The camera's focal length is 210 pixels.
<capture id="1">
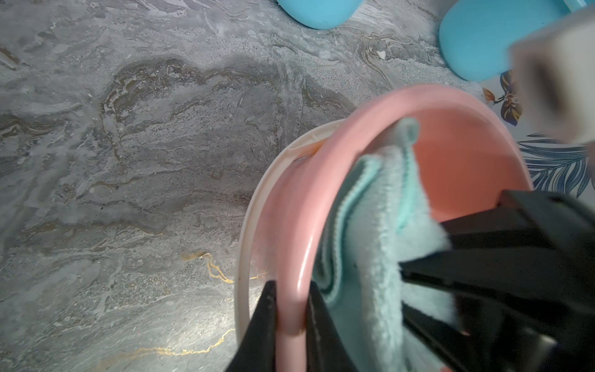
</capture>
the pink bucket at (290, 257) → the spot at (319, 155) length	0.04 m
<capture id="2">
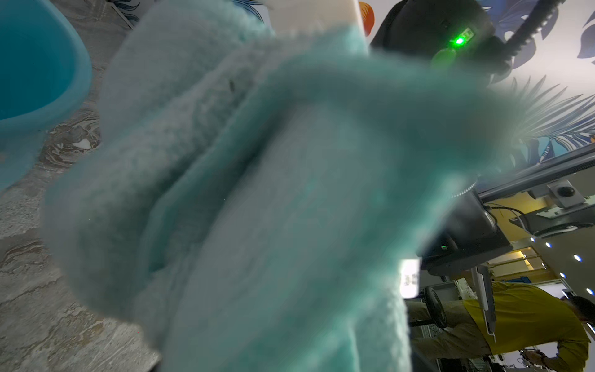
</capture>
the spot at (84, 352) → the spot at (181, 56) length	0.37 m
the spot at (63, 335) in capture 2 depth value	0.24 m
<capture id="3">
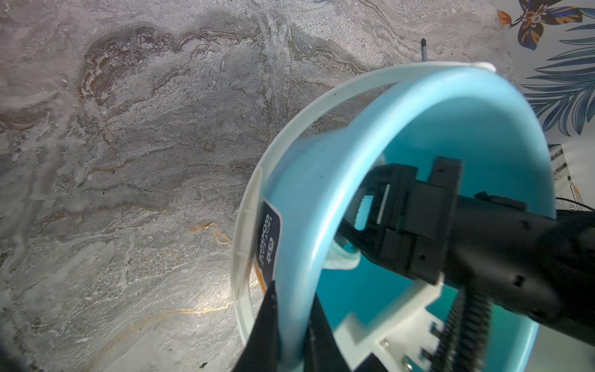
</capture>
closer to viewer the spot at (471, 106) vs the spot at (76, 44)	the spot at (471, 106)
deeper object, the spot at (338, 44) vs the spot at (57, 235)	the spot at (338, 44)
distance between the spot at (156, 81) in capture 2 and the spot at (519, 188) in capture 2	0.75 m
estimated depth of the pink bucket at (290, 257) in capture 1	0.07 m
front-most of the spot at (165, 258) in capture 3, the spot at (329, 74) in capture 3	the spot at (165, 258) in capture 3
